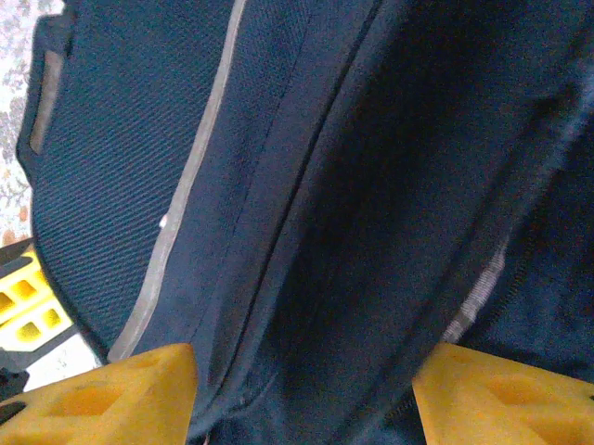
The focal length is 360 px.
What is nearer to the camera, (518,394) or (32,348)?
(518,394)

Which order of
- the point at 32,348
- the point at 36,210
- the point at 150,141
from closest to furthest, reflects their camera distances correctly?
the point at 150,141 → the point at 36,210 → the point at 32,348

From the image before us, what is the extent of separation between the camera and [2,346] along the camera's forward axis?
184mm

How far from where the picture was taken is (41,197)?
15.9 centimetres

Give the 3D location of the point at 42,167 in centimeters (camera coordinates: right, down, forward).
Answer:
(-11.6, -2.5, 16.1)

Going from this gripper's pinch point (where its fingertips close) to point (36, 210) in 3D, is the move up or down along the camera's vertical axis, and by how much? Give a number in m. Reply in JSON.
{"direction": "up", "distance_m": 0.041}

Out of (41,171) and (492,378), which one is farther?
(41,171)

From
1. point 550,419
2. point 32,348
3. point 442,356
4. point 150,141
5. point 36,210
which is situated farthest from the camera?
point 32,348

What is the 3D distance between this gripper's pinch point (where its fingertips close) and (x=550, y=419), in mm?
53

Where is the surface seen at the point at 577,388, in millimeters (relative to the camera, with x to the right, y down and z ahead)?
(51, 30, 65)

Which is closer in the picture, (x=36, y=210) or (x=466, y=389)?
(x=466, y=389)

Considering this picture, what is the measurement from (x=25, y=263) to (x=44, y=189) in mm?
55

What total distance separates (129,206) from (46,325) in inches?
4.39

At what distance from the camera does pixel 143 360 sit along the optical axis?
0.080 m

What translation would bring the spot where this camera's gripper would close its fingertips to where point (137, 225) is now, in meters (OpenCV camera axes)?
(-0.063, -0.034, 0.045)

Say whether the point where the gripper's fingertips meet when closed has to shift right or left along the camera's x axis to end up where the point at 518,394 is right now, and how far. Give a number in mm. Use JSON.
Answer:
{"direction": "right", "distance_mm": 42}

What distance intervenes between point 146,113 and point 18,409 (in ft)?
0.348

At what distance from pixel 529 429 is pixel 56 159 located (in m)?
0.185

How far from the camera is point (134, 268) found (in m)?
0.138

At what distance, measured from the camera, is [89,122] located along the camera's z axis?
151 millimetres

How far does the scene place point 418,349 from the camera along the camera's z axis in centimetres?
8.1

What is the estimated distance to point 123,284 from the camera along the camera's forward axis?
0.140 meters

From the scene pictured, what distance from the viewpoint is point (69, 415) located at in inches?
2.40

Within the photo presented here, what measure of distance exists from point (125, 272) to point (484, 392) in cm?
12.6

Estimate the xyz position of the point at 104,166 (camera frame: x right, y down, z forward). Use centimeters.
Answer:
(-7.9, -2.3, 14.5)

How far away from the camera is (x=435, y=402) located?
79mm

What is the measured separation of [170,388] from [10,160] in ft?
1.720
